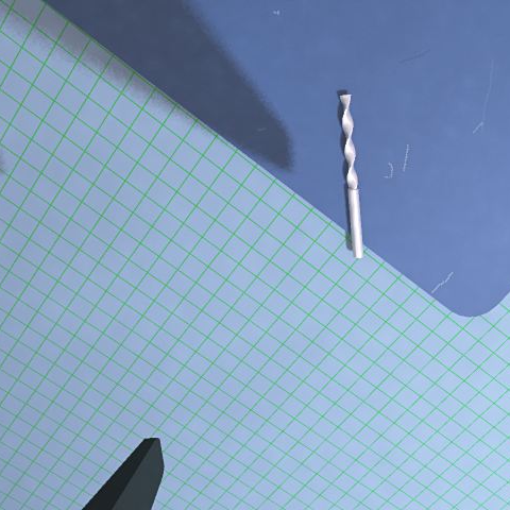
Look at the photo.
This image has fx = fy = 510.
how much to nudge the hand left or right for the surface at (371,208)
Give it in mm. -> 12 mm right
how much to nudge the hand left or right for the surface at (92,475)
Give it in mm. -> 125 mm left
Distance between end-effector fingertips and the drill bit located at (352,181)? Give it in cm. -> 11.2 cm
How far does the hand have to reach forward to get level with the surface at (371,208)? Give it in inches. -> 4.2 in
